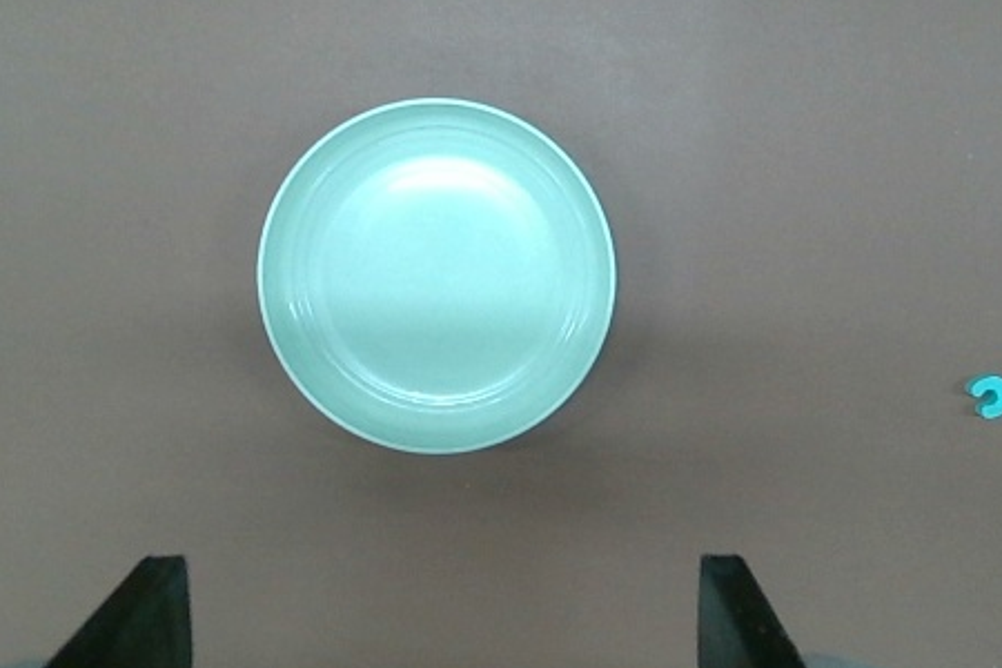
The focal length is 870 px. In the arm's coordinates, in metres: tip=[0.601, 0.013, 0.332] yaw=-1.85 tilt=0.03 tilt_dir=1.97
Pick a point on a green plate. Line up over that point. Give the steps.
Green plate: at (437, 277)
Where the gripper would land: (499, 292)
Error right in the image ≈ -0.035 m
Error up in the image ≈ 0.010 m
Image right, in the arm's axes = (cos(yaw), sin(yaw)) = (cos(-1.85), sin(-1.85)) = (-0.276, -0.961)
Image up, in the arm's axes = (-sin(yaw), cos(yaw)) = (0.961, -0.276)
Move = error right * image right + error up * image up = -0.035 * (-0.276, -0.961) + 0.010 * (0.961, -0.276) = (0.019, 0.031) m
New position = tip + move = (0.601, 0.013) + (0.019, 0.031) = (0.620, 0.044) m
Distance to move = sqrt(0.019^2 + 0.031^2) = 0.036 m
Lined up to begin with (within 0.02 m)? 0.036 >= 0.02, so no
